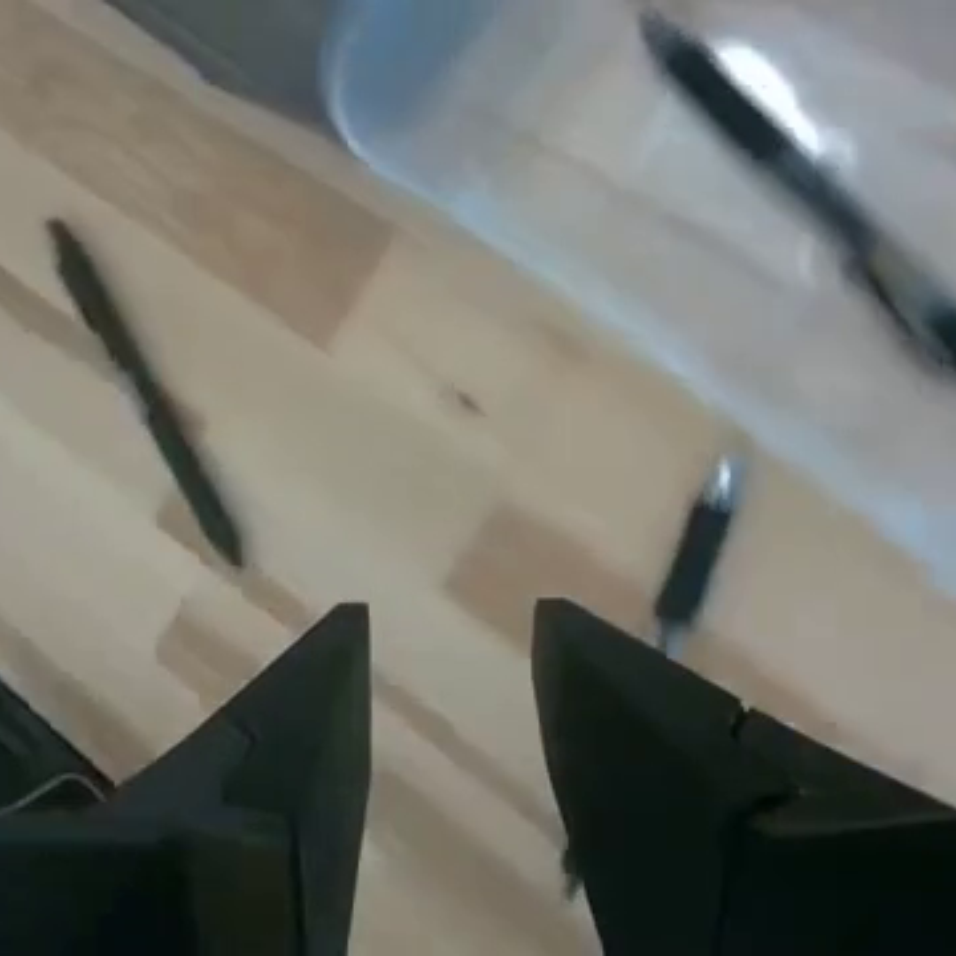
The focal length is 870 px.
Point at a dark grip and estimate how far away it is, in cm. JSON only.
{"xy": [707, 519], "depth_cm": 24.7}
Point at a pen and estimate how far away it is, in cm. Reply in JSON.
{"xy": [949, 335], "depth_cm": 22.3}
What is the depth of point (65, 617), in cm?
33.3
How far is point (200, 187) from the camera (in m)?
0.297
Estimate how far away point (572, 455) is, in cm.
26.0
